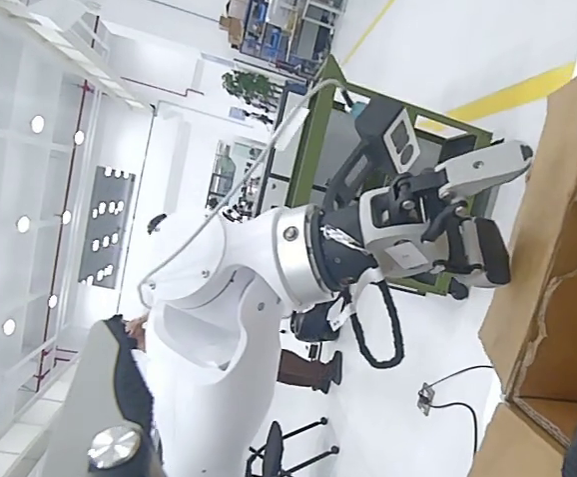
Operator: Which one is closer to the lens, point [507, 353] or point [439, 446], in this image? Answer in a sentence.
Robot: Weighing point [507, 353] against point [439, 446] for camera distance, the nearer is point [507, 353].
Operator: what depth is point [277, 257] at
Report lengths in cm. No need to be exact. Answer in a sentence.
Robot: The camera's distance to point [277, 257] comes out to 34 centimeters.
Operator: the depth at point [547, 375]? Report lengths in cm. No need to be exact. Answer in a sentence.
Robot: The range from the camera to point [547, 375] is 29 centimeters.
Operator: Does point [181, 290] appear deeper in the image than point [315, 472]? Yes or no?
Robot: no
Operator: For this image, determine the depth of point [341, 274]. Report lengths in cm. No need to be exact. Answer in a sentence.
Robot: The camera's distance to point [341, 274] comes out to 34 centimeters.
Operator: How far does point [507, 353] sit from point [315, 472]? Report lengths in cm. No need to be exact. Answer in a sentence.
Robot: Taking depth into account, point [315, 472] and point [507, 353] are 327 centimeters apart.
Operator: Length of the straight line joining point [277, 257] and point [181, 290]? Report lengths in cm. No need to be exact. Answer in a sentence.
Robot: distance from point [277, 257] to point [181, 290] is roughly 7 centimeters
